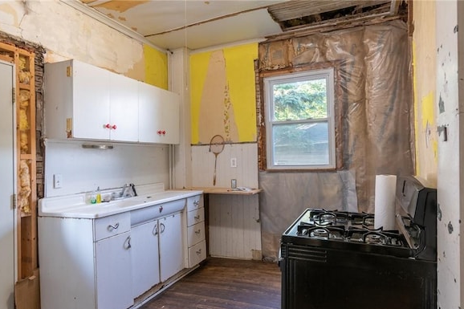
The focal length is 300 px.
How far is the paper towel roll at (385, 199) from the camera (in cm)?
157.5
